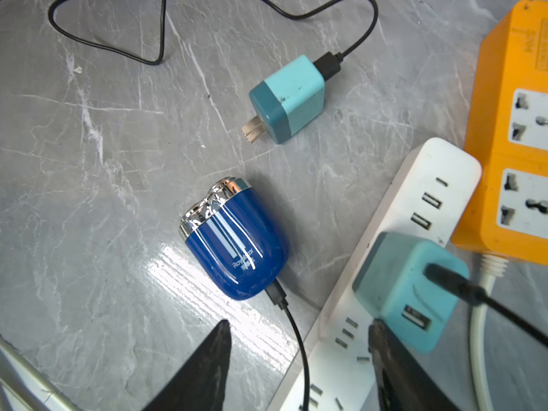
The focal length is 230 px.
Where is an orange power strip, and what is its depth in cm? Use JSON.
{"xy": [527, 135], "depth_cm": 14.1}
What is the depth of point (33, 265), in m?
0.185
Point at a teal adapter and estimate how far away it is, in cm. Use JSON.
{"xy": [406, 288], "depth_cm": 9.8}
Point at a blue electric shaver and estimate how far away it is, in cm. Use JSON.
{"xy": [233, 238], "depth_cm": 14.1}
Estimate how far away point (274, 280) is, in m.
0.153
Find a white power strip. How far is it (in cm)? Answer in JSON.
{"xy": [431, 185], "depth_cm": 14.6}
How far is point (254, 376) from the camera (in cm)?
16.3
